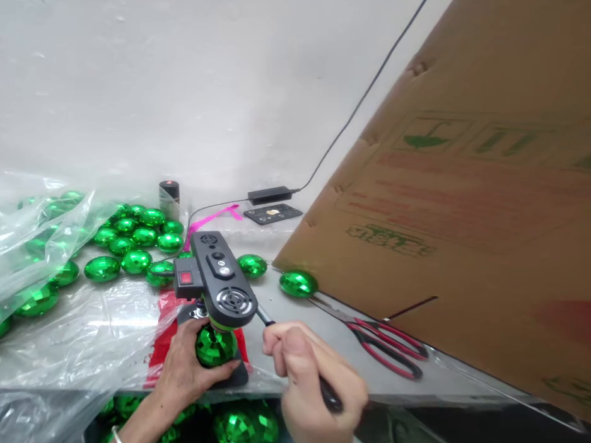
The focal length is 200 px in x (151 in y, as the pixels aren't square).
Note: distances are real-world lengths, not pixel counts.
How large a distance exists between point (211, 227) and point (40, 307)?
40.3 cm

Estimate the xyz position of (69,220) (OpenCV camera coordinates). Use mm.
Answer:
(-370, -2, 216)

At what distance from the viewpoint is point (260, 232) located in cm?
50.9

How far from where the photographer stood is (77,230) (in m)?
0.21

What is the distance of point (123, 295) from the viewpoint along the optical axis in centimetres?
31.6

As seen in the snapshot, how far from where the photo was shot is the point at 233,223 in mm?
499

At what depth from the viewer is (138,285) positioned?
1.151 ft

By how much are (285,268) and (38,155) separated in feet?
2.79

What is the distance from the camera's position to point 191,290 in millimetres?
203

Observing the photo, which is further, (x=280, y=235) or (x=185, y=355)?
(x=280, y=235)

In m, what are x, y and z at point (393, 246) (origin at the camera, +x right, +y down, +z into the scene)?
(0.145, 0.056, 0.451)

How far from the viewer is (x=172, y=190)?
0.48m

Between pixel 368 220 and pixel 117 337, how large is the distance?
1.707ft

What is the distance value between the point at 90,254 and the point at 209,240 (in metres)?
0.42

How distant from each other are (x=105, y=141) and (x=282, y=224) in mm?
620

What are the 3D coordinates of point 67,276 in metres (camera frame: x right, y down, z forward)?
(-0.454, 0.163, 0.261)

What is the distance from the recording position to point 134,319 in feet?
0.95

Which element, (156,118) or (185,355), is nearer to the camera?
(185,355)

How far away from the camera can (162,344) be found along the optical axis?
0.937ft

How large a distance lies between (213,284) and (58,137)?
722 millimetres

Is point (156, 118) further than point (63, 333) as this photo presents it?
Yes
